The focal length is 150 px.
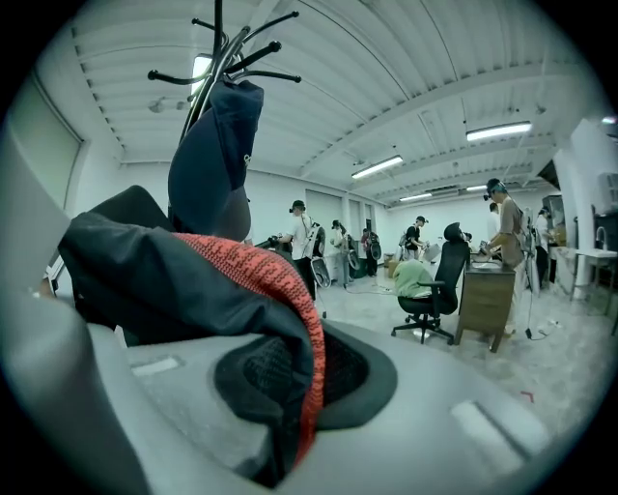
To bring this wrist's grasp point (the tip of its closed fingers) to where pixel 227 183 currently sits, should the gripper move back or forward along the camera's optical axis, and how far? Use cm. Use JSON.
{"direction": "forward", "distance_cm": 4.0}

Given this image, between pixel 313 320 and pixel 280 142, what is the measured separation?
2.96m

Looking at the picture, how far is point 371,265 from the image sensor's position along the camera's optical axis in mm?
3803

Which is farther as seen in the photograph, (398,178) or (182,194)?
(398,178)

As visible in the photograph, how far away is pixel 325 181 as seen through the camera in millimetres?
3717

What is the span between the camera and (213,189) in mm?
133

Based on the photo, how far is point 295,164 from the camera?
3108mm

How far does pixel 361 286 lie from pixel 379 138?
3022 millimetres

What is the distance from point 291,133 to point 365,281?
3.54m

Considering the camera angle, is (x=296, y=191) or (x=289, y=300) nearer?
(x=289, y=300)

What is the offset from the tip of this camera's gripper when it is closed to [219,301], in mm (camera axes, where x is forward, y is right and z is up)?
(-35, -44, 22)

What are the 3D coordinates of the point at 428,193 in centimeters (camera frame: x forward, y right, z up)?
(387.1, 388.7, 173.2)

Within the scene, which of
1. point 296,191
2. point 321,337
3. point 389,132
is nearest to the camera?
point 321,337

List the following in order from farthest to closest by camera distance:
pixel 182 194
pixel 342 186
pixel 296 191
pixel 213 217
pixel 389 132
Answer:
pixel 342 186 > pixel 296 191 > pixel 389 132 > pixel 213 217 > pixel 182 194

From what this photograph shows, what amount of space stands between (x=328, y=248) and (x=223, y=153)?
336.8cm

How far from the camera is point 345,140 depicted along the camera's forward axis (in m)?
2.17

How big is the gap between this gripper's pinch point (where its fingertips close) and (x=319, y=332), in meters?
0.03

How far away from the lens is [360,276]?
3.76m

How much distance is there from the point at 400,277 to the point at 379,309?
839mm

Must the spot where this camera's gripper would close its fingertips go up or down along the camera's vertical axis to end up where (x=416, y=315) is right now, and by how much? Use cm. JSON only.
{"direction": "down", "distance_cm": 72.1}

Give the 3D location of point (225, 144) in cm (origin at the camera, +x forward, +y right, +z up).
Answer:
(12.2, -8.9, 10.7)

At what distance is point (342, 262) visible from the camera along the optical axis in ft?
10.81

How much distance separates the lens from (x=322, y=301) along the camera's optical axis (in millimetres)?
2539

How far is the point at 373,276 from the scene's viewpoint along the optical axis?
393.2 cm

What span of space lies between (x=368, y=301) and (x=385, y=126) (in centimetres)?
280.6

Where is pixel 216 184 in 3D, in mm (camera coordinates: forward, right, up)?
(134, -100, 67)

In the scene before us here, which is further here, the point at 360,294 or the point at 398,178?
the point at 398,178
